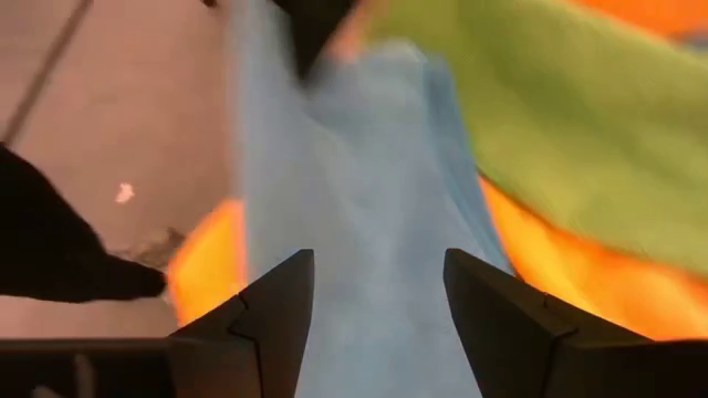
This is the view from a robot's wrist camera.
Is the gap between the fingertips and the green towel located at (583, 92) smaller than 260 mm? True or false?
true
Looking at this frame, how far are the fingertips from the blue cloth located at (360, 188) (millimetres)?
Measured at the fingertips, my distance to the blue cloth located at (360, 188) is 104 mm.
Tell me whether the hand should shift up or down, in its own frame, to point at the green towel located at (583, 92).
For pointing at the green towel located at (583, 92), the required vertical shift in the gripper's own frame is up.
